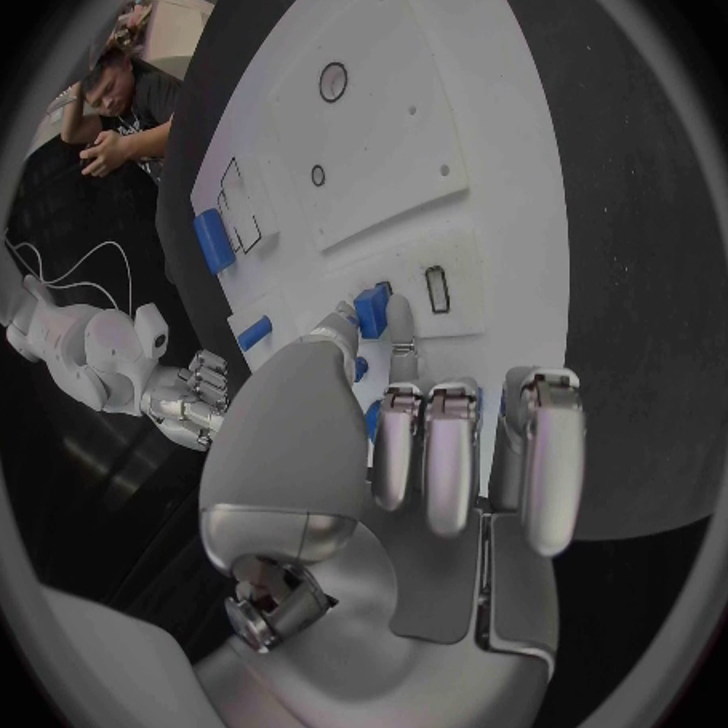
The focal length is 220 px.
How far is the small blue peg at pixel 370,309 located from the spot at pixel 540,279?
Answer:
3.9 inches
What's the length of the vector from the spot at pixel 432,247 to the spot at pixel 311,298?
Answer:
4.6 inches
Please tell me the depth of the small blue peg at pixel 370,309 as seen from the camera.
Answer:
5.0 inches
